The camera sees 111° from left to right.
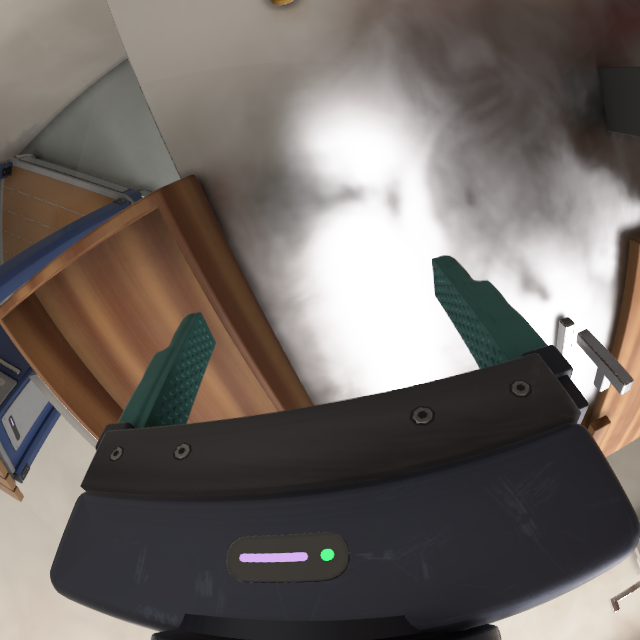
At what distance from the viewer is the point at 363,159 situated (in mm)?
176

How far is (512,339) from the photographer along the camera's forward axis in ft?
0.274

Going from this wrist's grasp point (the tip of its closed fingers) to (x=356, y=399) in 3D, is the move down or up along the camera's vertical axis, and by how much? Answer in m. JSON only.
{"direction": "down", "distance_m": 0.024}

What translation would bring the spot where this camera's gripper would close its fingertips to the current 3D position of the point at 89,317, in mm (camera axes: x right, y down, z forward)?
(-177, 6, 59)

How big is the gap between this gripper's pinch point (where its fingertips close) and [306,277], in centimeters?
6.8

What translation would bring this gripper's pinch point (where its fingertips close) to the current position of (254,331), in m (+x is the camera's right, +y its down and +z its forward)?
(-0.037, 0.015, 0.041)

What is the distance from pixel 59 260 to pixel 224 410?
0.176 metres

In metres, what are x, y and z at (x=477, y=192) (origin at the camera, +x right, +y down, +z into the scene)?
(0.102, -0.082, 0.185)

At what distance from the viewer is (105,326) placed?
0.710 feet

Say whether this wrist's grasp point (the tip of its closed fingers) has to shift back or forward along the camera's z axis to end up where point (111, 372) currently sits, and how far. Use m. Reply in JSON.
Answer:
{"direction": "forward", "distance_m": 0.089}

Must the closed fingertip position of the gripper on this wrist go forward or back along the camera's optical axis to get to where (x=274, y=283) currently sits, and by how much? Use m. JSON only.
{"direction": "forward", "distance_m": 0.067}

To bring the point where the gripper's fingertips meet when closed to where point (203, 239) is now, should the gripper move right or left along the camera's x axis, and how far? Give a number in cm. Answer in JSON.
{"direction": "left", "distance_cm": 5.9}

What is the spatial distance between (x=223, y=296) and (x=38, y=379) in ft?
0.636

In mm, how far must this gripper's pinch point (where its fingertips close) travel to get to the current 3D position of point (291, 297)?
75

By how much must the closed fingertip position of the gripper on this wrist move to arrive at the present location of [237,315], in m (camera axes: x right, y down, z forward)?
(-0.044, 0.006, 0.024)

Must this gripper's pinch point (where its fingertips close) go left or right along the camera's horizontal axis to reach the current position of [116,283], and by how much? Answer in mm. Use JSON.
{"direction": "left", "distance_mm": 140}

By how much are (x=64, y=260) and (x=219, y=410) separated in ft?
0.567

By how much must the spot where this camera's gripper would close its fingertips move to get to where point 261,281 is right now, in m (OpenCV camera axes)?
(-0.038, -0.018, 0.066)

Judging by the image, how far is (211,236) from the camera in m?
0.171

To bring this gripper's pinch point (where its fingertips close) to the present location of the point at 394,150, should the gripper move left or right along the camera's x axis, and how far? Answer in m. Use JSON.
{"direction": "right", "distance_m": 0.045}
